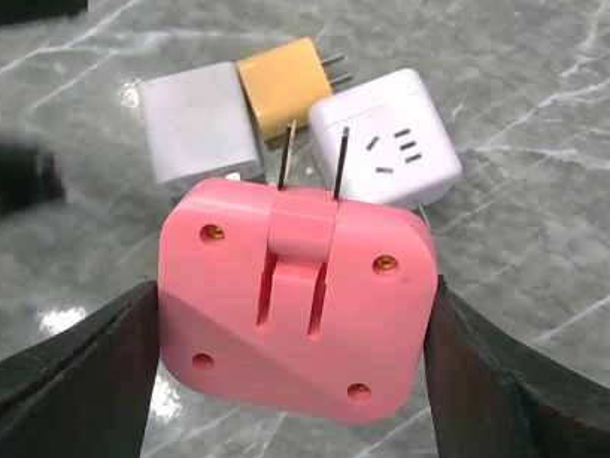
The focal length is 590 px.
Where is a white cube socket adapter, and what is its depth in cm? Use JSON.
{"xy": [196, 111], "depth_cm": 29.8}
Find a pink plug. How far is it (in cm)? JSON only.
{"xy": [297, 293], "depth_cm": 13.5}
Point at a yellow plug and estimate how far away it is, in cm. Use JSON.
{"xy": [285, 78], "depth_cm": 30.4}
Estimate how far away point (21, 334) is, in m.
0.310
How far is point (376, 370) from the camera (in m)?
0.141
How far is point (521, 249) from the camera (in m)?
0.313
